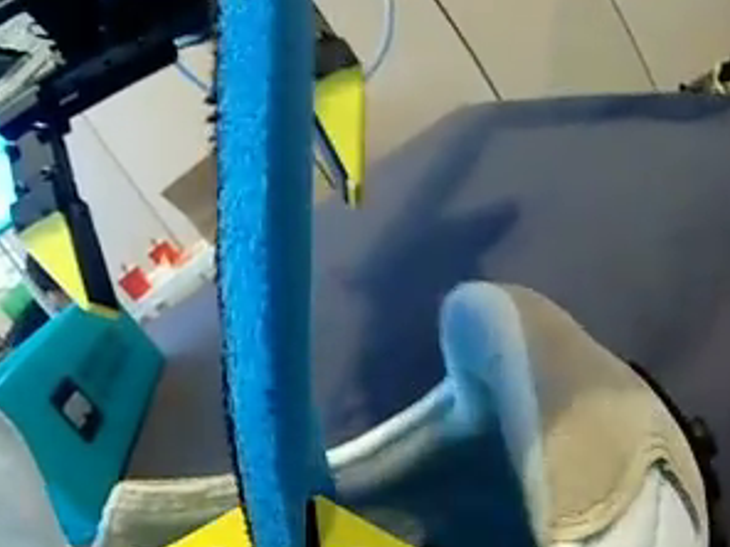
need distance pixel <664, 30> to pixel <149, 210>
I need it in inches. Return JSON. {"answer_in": 104.6}
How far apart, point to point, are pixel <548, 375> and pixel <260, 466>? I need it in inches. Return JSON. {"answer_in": 1.9}
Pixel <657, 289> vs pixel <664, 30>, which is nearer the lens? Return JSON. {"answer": "pixel <657, 289>"}
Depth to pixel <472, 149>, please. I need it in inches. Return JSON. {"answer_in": 26.4}
